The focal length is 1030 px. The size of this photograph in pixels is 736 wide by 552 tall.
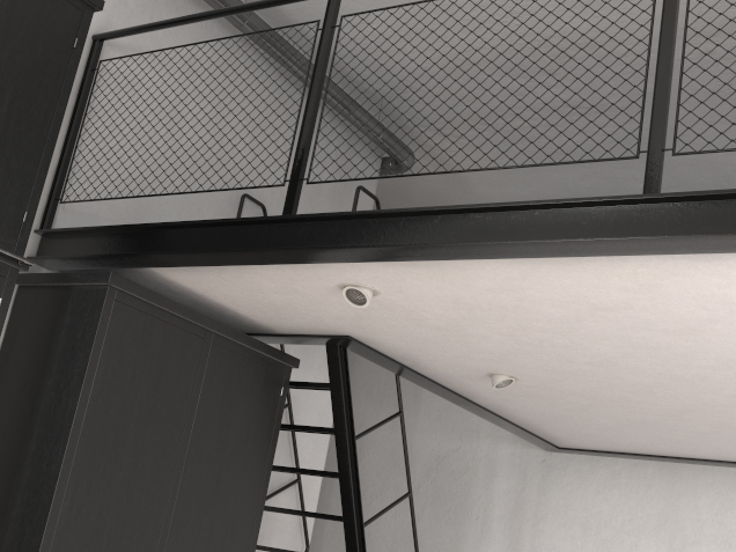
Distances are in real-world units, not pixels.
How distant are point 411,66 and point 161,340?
2728 mm

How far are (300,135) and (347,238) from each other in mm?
548

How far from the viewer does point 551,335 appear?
449 centimetres

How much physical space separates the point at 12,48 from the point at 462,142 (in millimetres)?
3844

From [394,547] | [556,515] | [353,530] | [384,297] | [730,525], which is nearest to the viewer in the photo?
[384,297]

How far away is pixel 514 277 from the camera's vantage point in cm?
381

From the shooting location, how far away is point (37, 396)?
443 centimetres

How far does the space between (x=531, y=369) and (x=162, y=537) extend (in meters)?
1.97

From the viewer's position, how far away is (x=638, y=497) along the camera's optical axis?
7.09 metres

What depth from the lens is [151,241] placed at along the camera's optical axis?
175 inches

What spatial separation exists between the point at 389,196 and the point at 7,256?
4838mm

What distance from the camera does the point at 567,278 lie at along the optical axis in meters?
3.71

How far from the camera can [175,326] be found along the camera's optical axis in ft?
15.6

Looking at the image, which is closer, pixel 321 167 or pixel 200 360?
pixel 200 360

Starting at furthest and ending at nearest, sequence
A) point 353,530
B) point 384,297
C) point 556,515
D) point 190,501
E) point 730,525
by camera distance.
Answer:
point 556,515 → point 730,525 → point 353,530 → point 190,501 → point 384,297

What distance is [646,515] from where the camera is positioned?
7.02 m

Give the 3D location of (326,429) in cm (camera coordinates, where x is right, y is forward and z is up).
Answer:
(-22, 547, -82)

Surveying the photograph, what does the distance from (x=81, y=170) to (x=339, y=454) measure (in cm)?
197

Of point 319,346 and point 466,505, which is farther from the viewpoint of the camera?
point 466,505

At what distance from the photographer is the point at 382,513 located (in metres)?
5.71

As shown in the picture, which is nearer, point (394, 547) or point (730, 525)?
point (730, 525)

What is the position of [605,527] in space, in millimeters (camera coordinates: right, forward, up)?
(1661, 7142, -1753)

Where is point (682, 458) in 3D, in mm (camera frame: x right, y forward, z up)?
(2112, 6867, -1229)
